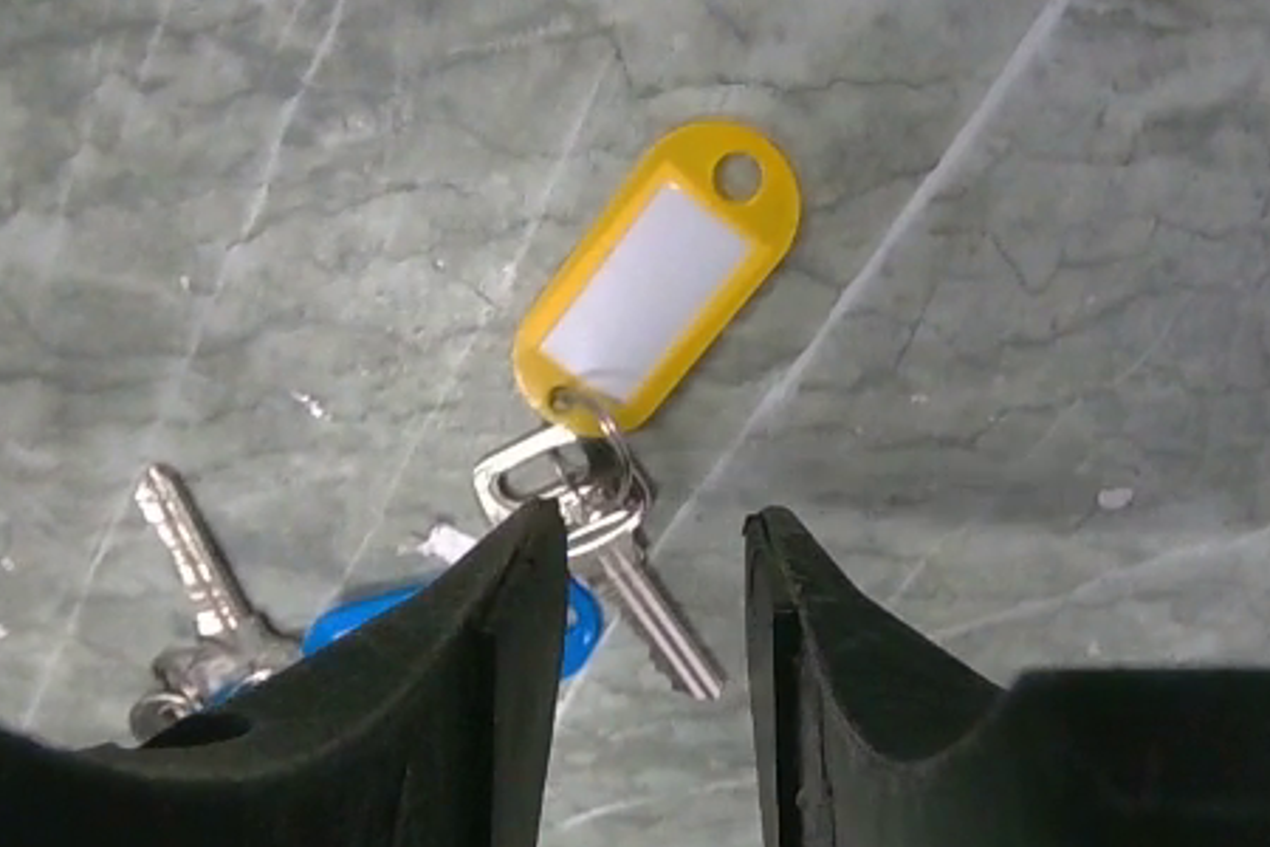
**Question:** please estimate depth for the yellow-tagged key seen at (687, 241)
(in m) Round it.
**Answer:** That's 0.15 metres.

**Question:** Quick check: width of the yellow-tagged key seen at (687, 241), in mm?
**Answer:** Approximately 22 millimetres.

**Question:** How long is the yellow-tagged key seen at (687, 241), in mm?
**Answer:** 49 millimetres, roughly.

